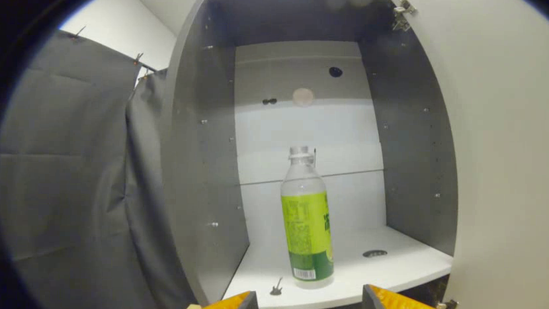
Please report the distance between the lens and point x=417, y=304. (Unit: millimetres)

72 mm

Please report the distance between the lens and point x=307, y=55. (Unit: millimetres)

584 mm

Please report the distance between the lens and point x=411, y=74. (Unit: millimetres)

329 mm

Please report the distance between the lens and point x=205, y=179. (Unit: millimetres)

305 mm

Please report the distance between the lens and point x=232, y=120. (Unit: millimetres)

530 mm

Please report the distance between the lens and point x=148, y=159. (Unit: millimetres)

895 mm

